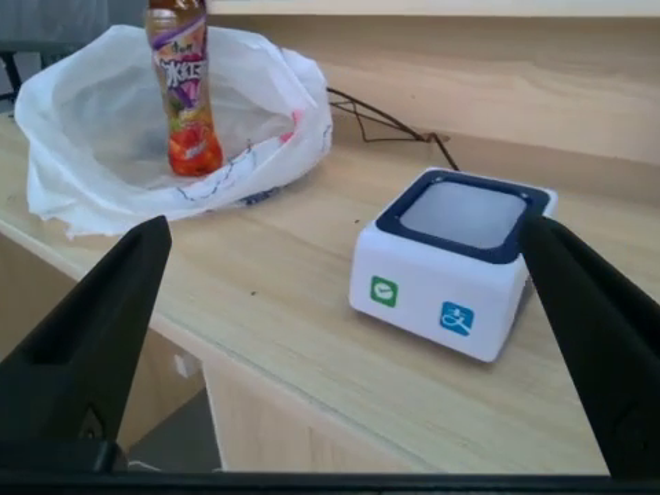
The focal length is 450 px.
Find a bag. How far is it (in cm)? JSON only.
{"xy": [83, 179], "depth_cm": 43.5}
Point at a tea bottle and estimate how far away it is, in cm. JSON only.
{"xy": [186, 96], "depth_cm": 50.0}
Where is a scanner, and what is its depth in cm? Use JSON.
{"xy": [447, 282], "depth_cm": 26.3}
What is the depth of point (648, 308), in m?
0.084
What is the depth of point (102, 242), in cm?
40.4
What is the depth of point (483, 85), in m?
0.607
